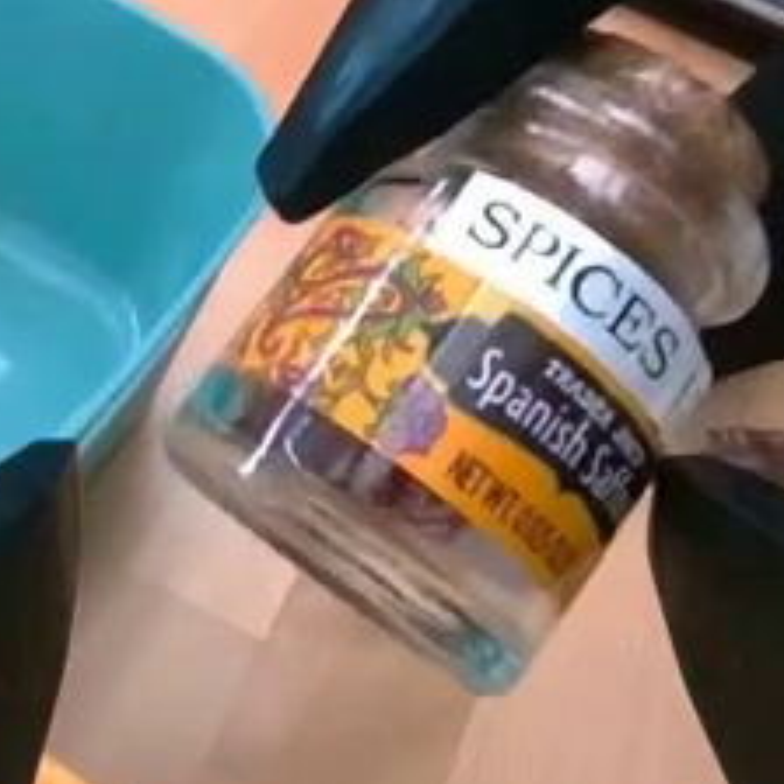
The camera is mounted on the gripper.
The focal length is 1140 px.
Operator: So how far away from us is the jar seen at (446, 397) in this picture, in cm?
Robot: 9.6
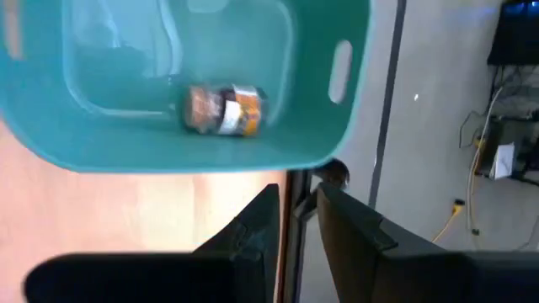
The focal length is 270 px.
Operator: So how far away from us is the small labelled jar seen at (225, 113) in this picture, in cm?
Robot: 20.2
